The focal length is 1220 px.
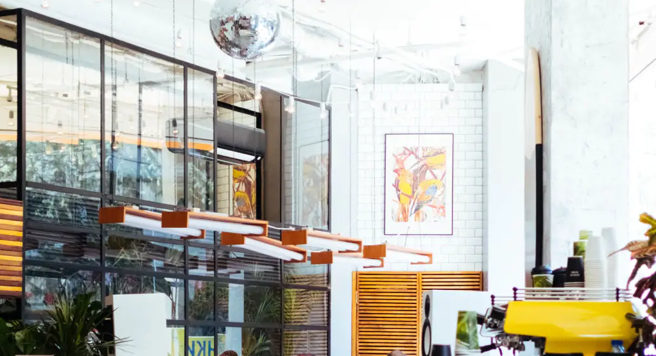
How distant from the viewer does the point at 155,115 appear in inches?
490

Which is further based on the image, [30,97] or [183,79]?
[183,79]

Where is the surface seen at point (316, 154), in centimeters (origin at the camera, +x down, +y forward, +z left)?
(-29, 1530, 15)

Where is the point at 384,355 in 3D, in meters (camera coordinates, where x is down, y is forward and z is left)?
(2.22, 15.28, -0.70)

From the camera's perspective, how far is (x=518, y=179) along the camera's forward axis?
15120 millimetres

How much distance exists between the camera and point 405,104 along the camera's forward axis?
1554cm

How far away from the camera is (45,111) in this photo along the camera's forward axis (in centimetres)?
1080

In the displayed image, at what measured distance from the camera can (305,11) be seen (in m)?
12.9

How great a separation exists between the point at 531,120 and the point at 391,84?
6366 mm

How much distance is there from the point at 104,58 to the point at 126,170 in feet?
3.61

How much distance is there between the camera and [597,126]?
362 inches

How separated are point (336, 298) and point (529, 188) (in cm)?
607

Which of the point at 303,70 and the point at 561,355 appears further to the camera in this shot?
the point at 303,70

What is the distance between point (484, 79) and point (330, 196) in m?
2.46

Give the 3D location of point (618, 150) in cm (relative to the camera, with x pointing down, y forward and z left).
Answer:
(-21, 919, -219)

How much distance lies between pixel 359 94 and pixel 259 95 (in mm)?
4606

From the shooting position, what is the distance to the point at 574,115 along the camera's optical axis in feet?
30.2

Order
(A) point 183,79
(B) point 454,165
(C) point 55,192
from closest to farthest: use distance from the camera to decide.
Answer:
(C) point 55,192
(A) point 183,79
(B) point 454,165

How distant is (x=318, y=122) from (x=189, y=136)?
2.68 metres

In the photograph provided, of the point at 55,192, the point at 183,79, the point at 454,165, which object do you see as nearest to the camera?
the point at 55,192

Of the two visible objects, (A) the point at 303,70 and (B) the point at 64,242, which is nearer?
(B) the point at 64,242

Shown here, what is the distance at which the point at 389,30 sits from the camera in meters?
14.1

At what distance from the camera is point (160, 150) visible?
12.5 metres
